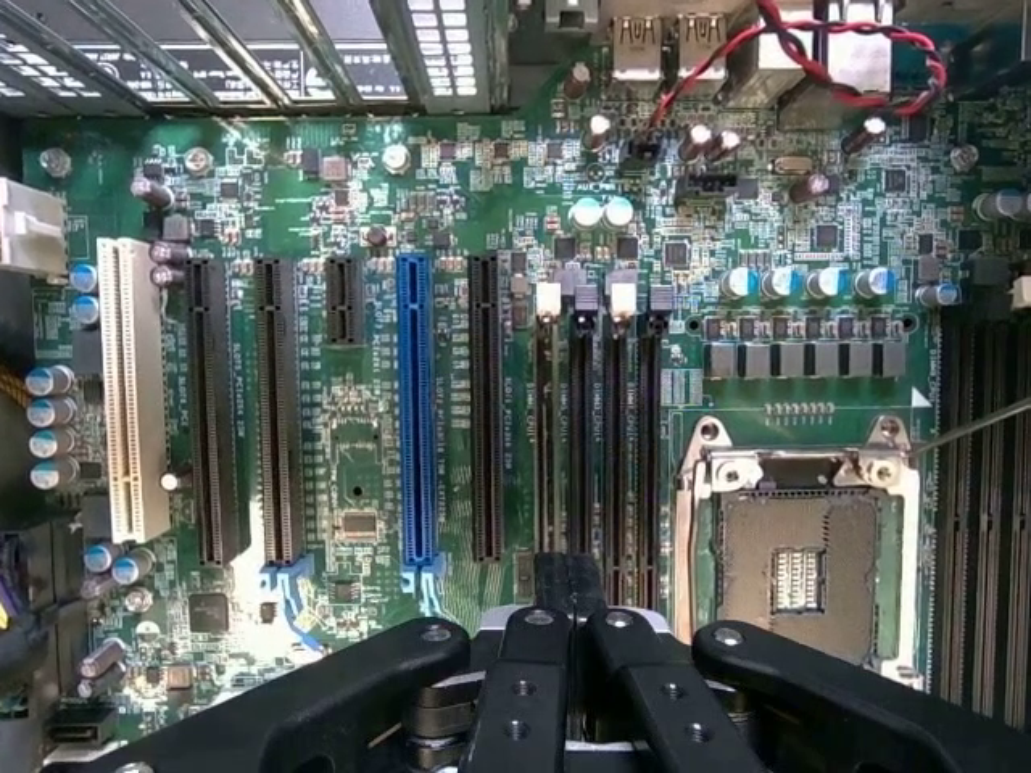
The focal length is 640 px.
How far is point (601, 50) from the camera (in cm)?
18.1
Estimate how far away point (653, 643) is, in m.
0.10
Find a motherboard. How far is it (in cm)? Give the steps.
Location: (389, 358)
Edges: (38, 413), (938, 356)
Apparent size = √((938 − 38)² + (413 − 356)²) = 902 px
Physical size ≈ 27.3 cm
Depth = focal length × physical size / apparent size = 640 × 27.3 / 902 = 19.4 cm
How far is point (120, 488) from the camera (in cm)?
17.9
